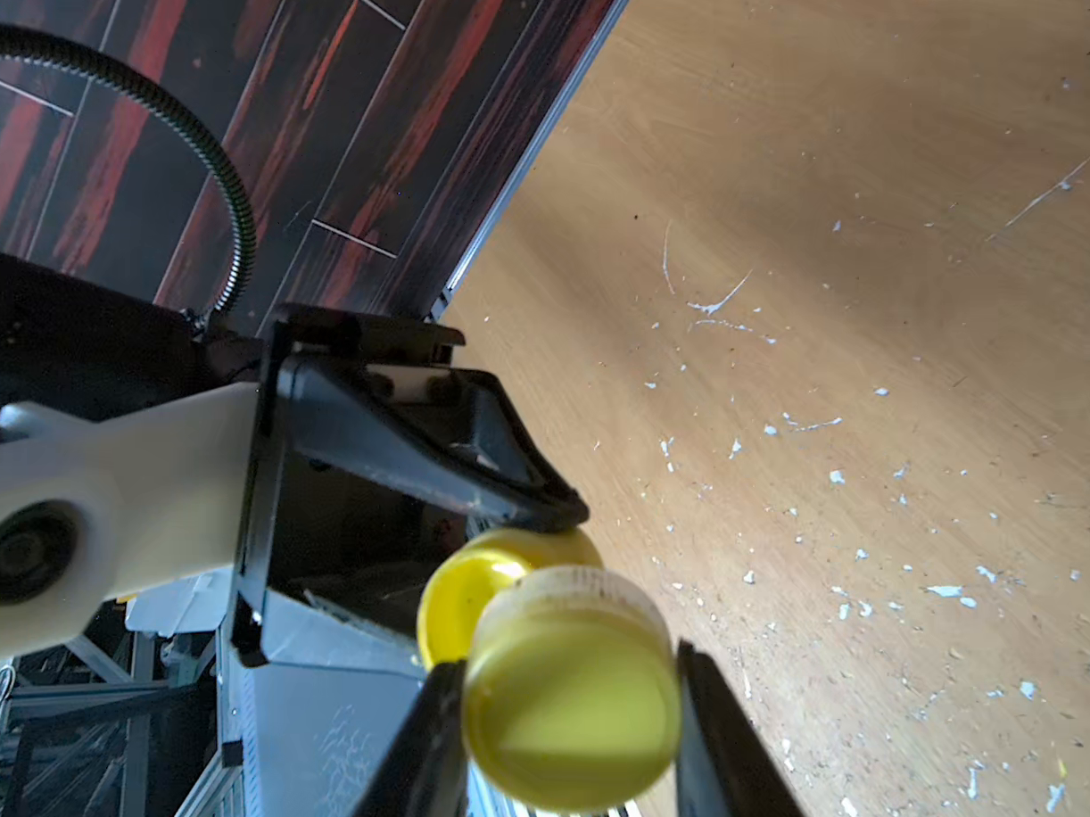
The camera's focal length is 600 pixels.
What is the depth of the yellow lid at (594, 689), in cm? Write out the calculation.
Actual span ≈ 2.9 cm
Edge pixels: (465, 689), (679, 689)
Apparent span = 679 - 465 = 214 px
Distance = focal length · actual span / apparent span = 600 · 2.9 / 214 = 8.1 cm
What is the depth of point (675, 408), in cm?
44.3
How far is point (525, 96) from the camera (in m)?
0.738
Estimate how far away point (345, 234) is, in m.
0.737
